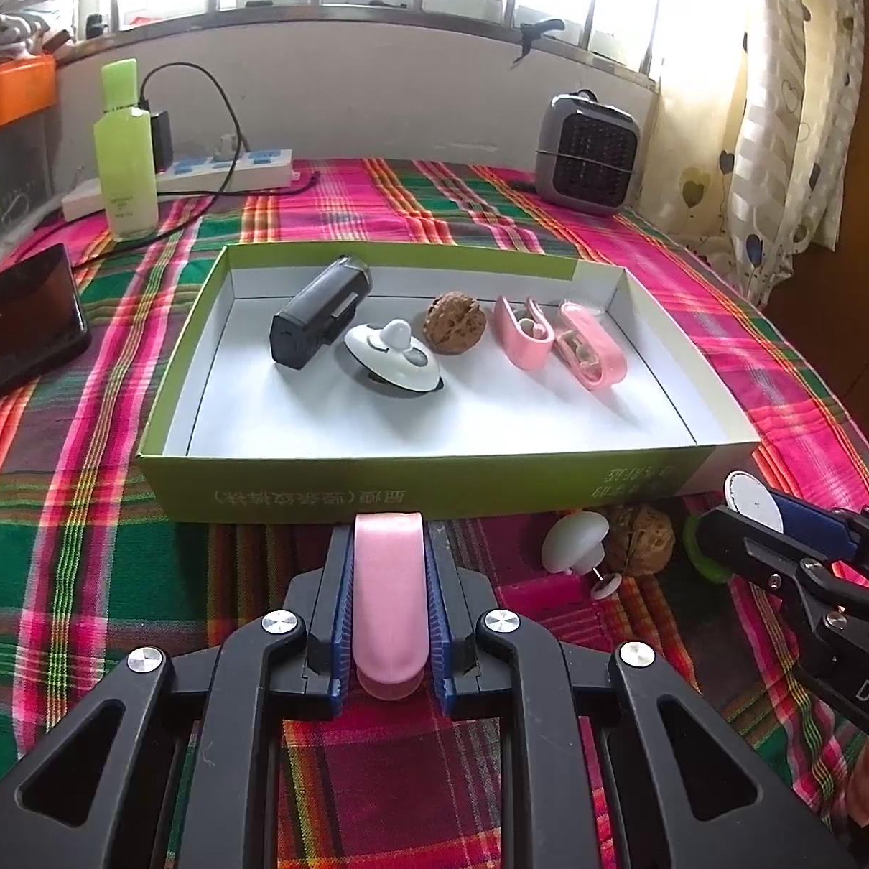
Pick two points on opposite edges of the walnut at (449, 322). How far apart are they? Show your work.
Real span ≈ 2.8 cm
Endpoints: (427, 311), (480, 337)
Span in pixels = √((480 − 427)² + (337 − 311)²) = 59 px
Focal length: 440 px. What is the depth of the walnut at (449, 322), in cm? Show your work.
Distance = focal length × real span / span in pixels = 440 × 2.8 / 59 = 20.9 cm
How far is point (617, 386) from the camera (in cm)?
21.0
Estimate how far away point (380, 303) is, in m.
0.239
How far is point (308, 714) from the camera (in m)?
0.065
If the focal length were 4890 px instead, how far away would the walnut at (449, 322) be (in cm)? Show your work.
Distance = focal length × real span / span in pixels = 4890 × 2.8 / 59 = 232.1 cm
